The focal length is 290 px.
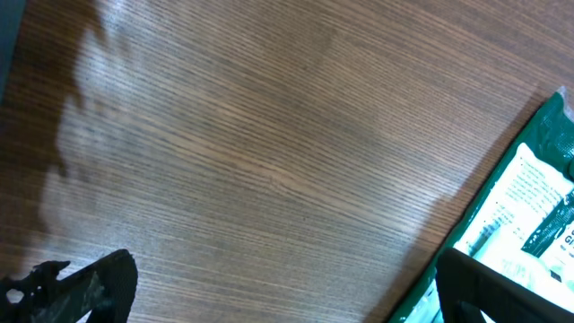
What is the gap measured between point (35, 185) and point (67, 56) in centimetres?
6.9

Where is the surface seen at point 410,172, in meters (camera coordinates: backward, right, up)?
(-0.192, 0.080, -0.007)

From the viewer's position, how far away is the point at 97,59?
148mm

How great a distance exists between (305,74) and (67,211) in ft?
0.495

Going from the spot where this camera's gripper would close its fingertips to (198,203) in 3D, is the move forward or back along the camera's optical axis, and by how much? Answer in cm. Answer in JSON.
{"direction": "forward", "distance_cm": 7.3}

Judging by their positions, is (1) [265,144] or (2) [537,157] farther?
(2) [537,157]

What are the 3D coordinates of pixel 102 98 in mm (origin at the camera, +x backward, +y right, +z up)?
(-151, -97, 33)

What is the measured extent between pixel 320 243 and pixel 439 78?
0.130 metres

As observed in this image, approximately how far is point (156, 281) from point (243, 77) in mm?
129

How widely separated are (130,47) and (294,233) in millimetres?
139

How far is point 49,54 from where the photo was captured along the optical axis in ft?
0.471

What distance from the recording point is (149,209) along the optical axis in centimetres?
16.4

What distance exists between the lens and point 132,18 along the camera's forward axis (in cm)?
14.8

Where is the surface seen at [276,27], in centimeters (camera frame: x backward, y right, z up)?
(-16.2, -0.6, 7.5)

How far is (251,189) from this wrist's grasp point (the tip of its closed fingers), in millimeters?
82

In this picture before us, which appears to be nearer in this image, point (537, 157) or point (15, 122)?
point (15, 122)

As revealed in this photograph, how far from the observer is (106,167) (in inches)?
6.14

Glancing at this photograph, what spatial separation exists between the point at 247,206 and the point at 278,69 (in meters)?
0.082

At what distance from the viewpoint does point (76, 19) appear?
144 millimetres

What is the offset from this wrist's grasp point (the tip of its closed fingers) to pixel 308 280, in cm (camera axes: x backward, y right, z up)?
(-9.4, 1.4, -4.3)

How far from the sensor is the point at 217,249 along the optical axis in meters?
0.174

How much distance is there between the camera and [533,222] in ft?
0.690

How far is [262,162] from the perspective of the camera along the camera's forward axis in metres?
0.172

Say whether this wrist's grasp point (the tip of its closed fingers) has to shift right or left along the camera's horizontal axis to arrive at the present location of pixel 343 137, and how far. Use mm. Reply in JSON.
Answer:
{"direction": "right", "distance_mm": 35}

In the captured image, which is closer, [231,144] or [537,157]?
[231,144]
